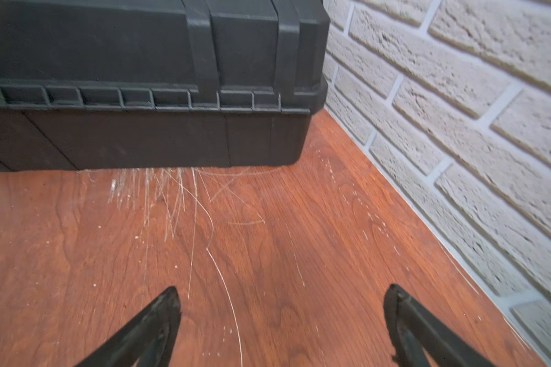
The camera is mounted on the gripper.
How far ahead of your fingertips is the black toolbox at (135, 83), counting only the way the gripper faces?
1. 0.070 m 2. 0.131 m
2
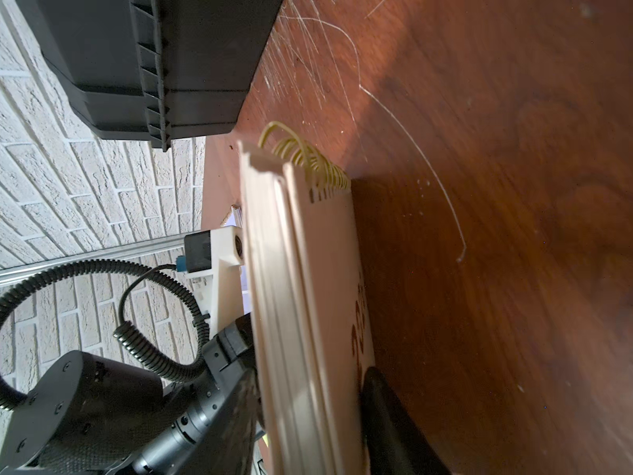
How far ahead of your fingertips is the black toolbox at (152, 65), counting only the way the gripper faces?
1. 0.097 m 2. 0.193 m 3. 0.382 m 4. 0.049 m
2
